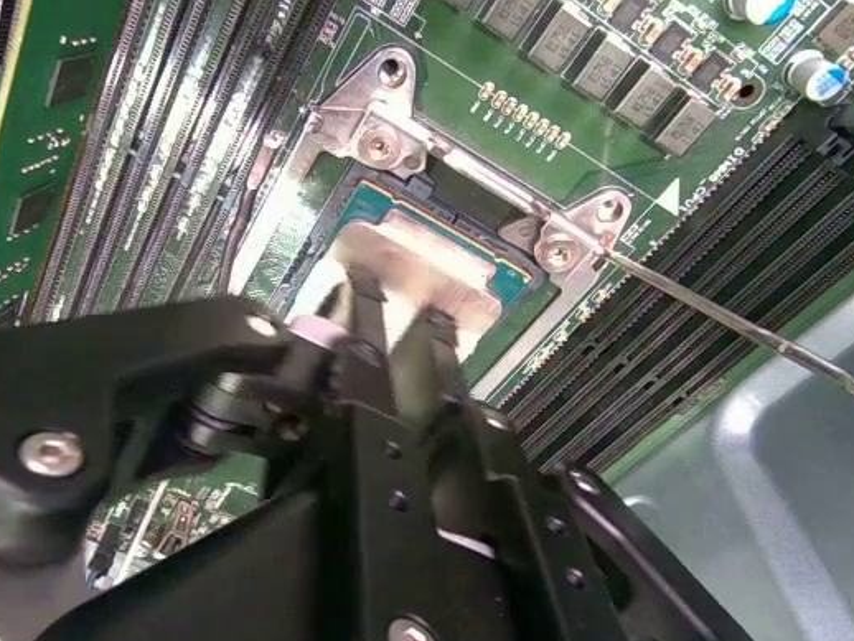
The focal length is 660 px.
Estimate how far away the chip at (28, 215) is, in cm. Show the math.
Physical size ≈ 1.1 cm
Edges: (20, 232), (43, 187)
Size in pixels = √((43 - 20)² + (232 - 187)²) = 51 px
Distance = focal length × physical size / size in pixels = 660 × 1.1 / 51 = 14.2 cm
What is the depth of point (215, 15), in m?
0.12
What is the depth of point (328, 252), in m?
0.15
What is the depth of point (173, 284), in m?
0.16
